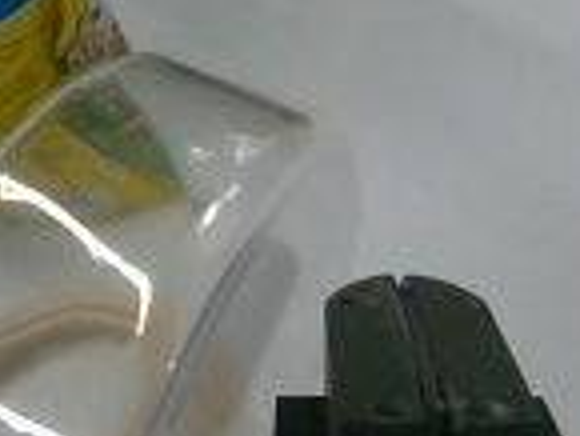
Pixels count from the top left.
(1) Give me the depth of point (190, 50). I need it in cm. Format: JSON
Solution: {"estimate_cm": 39.5}
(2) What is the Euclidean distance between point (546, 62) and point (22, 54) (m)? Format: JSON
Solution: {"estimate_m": 0.181}
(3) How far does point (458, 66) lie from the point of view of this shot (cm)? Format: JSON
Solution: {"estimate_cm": 33.4}
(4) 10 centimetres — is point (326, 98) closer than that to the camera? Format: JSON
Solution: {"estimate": false}
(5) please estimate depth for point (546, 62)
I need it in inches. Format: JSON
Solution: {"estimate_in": 12.6}
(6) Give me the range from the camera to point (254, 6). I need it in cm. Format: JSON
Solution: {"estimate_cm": 40.2}
